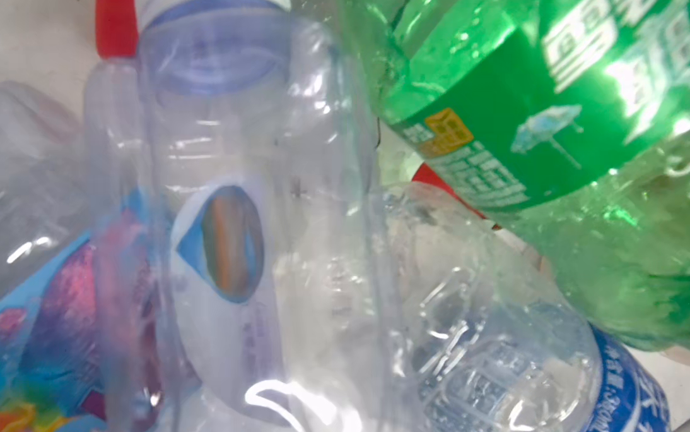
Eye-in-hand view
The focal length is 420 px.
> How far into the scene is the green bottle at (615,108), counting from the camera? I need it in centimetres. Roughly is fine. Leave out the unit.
9
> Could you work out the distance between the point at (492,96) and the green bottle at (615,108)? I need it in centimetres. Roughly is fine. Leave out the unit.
2
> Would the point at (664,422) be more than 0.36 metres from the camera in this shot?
no
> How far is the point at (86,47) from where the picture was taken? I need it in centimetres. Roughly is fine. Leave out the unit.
13
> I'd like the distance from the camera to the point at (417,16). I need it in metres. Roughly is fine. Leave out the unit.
0.10
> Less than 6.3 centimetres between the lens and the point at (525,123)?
no
